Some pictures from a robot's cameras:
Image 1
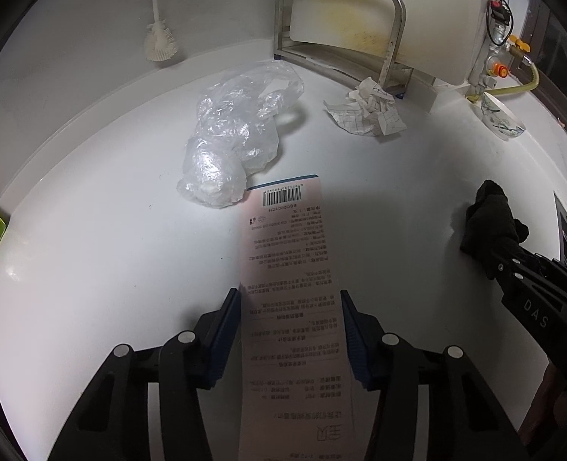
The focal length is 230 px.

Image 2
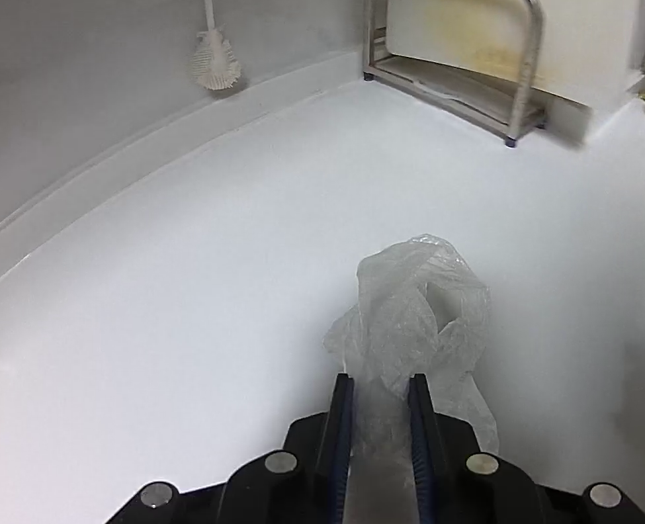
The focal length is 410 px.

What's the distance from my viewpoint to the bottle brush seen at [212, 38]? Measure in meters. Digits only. 0.327
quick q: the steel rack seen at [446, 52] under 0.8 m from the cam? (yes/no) yes
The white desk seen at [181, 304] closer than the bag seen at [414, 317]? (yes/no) no
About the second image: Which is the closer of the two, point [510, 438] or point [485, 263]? point [510, 438]
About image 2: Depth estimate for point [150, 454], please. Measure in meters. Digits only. 0.195
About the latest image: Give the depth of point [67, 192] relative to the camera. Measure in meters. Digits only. 0.320
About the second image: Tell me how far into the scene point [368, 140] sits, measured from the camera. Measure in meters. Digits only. 0.377
